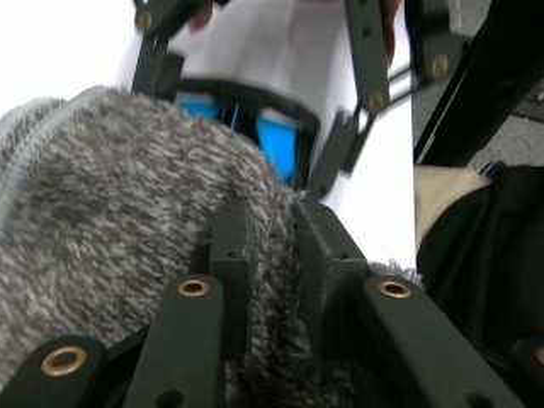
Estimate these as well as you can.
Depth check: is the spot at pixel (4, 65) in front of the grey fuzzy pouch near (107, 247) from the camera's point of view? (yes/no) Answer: No
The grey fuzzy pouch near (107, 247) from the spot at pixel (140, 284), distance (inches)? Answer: 0.5 in
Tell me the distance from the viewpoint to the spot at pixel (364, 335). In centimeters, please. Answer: 7.0 cm
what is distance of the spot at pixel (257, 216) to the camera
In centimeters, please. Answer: 9.4 cm
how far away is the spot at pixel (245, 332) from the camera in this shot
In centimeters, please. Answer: 7.4 cm
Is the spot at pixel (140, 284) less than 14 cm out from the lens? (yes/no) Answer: Yes
